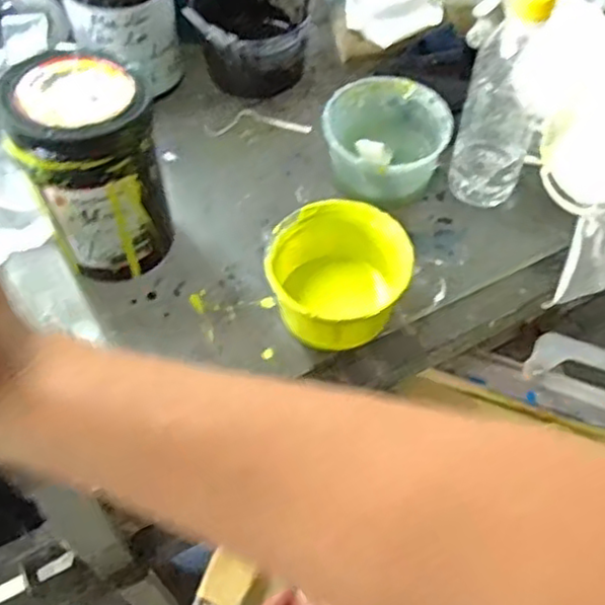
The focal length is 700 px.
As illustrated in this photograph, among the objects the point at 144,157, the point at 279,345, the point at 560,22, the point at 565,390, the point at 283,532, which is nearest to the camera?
the point at 283,532

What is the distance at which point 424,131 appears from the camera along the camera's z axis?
692mm

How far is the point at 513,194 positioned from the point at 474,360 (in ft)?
0.55

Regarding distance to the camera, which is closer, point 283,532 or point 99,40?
point 283,532

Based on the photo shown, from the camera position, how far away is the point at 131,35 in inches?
26.73

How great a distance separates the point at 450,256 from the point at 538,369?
149 mm

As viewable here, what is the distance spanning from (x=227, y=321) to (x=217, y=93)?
0.29 metres

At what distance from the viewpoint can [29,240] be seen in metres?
0.65

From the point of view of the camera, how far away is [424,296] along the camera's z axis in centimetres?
61.9

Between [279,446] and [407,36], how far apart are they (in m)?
0.66

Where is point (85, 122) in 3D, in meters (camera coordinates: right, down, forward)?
(-0.153, -0.127, 0.490)

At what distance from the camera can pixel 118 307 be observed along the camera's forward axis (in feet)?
2.00

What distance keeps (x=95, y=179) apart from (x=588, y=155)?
46.2 centimetres

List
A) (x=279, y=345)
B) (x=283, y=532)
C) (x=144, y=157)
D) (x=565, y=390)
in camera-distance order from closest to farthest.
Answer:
1. (x=283, y=532)
2. (x=144, y=157)
3. (x=279, y=345)
4. (x=565, y=390)

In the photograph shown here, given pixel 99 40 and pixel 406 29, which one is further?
pixel 406 29

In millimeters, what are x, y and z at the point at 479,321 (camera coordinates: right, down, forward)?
(172, 19, 677)

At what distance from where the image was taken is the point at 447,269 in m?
0.64

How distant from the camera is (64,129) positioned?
1.583ft

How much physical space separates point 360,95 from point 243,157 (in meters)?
0.13

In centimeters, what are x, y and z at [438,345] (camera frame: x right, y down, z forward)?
(12.9, 4.1, 66.5)

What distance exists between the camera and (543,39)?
0.74 metres

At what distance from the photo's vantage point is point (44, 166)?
1.618 feet
